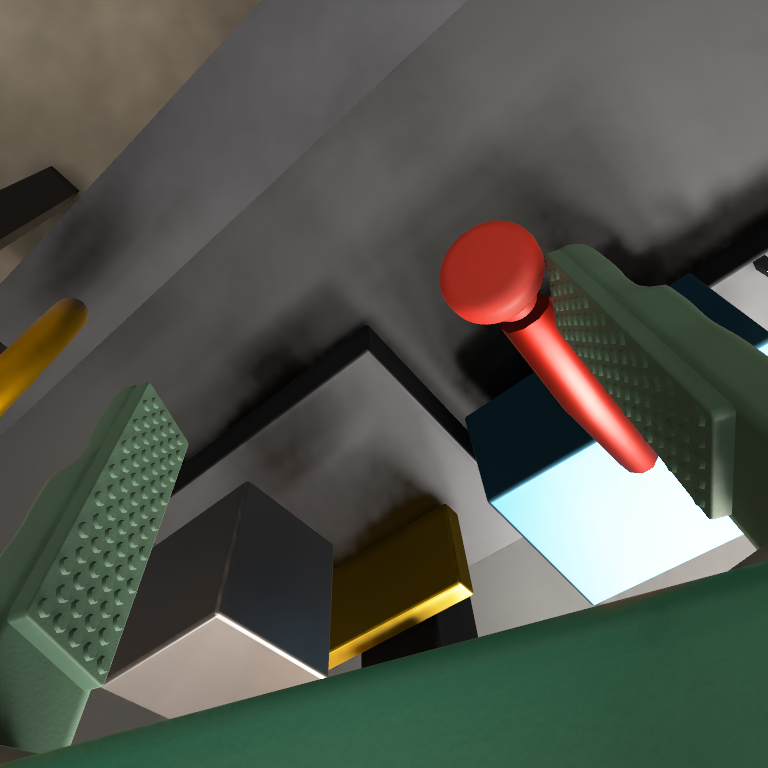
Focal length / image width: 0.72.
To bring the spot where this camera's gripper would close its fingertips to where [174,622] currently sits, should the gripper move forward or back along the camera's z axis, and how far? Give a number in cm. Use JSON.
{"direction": "forward", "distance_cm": 6.7}

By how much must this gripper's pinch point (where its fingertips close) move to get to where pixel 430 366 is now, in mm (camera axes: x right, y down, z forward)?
(35, -3, 188)

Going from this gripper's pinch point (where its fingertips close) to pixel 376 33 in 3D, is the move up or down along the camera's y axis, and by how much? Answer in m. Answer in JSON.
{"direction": "up", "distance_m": 0.131}

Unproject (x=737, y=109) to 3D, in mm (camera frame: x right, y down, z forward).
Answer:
(167, -130, 264)

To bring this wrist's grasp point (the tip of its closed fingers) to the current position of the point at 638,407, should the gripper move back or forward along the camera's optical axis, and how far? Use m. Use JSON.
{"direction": "back", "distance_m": 0.042}

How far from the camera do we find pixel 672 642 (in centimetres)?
4.1

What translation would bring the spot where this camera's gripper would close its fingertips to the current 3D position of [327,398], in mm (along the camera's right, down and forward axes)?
(-23, 15, 161)

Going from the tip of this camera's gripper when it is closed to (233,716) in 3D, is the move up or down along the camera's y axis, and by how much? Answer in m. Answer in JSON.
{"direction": "down", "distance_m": 0.036}

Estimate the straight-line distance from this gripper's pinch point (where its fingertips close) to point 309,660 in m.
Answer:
0.141

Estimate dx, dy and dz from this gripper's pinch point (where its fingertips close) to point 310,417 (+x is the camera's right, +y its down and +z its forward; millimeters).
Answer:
(-34, 26, 167)

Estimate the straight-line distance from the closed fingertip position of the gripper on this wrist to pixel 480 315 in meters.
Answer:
0.034

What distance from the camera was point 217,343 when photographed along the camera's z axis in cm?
31.9

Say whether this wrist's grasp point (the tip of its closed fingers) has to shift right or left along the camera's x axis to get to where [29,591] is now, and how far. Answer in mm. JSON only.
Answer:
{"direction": "left", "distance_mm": 49}

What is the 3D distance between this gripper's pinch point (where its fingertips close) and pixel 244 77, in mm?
150

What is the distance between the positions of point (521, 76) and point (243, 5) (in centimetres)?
86.5

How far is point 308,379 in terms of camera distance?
1.040 ft

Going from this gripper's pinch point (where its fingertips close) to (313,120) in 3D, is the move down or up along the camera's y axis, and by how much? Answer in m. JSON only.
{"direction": "up", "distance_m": 0.104}

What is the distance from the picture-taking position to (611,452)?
8.18 inches

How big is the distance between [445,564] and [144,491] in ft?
0.744

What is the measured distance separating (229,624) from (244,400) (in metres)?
0.162
